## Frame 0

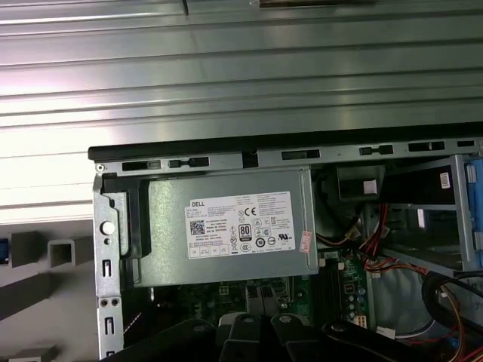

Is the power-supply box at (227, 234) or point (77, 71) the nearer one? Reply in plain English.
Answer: the power-supply box at (227, 234)
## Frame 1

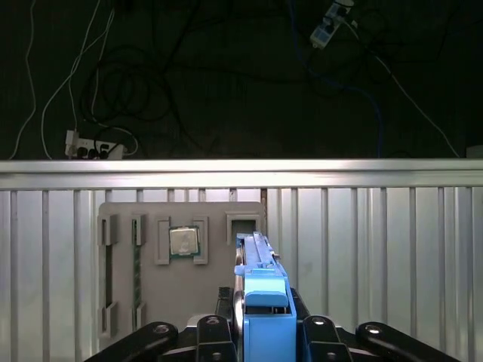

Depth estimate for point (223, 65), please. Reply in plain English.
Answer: Looks like 122 centimeters.
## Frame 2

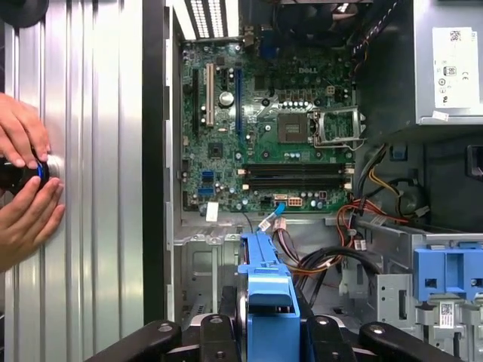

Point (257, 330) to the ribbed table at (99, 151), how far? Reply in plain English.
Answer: It comes to 41 centimeters.
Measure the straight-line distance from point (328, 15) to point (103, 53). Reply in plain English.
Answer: ~33 centimeters
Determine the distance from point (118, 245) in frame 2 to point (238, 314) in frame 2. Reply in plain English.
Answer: roughly 37 centimeters
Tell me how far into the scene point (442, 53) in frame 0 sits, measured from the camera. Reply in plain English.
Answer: The camera is 39 centimeters from point (442, 53) in frame 0.
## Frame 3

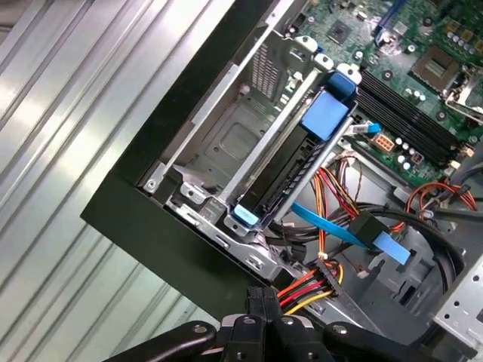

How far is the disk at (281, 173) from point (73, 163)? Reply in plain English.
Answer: About 28 centimeters apart.
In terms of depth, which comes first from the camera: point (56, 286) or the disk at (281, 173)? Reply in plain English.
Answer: The disk at (281, 173) is closer to the camera.
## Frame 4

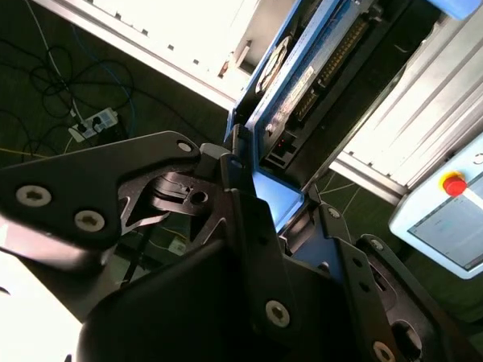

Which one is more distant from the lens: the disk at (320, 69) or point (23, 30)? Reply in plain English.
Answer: Point (23, 30), I'd say.
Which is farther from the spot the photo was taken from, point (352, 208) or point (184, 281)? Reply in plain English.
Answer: The more distant is point (352, 208).
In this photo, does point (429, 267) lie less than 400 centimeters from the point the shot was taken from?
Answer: yep
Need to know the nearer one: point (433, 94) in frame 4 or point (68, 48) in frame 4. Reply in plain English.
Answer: Point (433, 94) in frame 4 is nearer.
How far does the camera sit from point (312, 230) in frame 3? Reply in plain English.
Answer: 28 centimeters or so.
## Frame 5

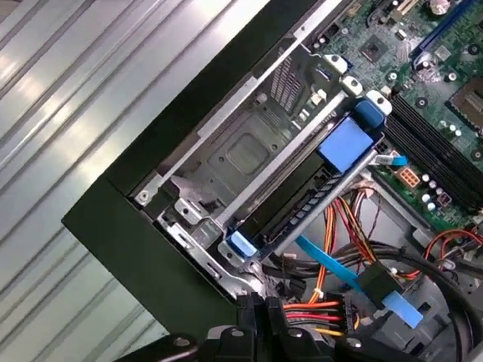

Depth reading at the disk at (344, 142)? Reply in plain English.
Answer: Somewhere near 19 centimeters.
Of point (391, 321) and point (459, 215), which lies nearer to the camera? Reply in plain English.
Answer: Point (391, 321) is closer.
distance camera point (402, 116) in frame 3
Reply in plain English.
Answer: About 33 centimeters.
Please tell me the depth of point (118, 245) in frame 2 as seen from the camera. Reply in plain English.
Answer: The depth is 44 centimeters.
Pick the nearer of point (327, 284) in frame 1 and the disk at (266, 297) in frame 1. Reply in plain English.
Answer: The disk at (266, 297) in frame 1 is closer to the camera.
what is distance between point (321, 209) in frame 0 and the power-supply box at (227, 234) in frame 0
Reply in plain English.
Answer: About 19 centimeters apart.
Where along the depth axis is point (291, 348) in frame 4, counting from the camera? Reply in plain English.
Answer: I'd say 6 centimeters.
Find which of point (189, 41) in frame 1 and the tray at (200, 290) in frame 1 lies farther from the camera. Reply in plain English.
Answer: Point (189, 41) in frame 1 lies farther out.
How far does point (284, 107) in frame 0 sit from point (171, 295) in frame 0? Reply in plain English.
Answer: Straight line: 27 centimeters.
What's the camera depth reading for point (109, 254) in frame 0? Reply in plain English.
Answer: The depth is 20 centimeters.
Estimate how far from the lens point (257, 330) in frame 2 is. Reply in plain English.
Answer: Around 12 centimeters.
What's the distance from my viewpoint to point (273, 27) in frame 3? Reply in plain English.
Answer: Around 19 centimeters.
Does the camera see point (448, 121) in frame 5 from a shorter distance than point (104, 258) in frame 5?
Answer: nope
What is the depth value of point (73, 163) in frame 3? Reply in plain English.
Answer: 35 centimeters or so.
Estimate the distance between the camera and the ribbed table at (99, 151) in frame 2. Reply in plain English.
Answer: The camera is 45 centimeters from the ribbed table at (99, 151) in frame 2.
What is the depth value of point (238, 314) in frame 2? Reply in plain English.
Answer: It's roughly 13 centimeters from the lens.
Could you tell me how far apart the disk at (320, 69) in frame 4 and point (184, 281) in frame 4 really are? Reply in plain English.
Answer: Just about 9 centimeters.
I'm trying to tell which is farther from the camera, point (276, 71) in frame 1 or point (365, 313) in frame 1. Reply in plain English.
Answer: Point (276, 71) in frame 1 is more distant.
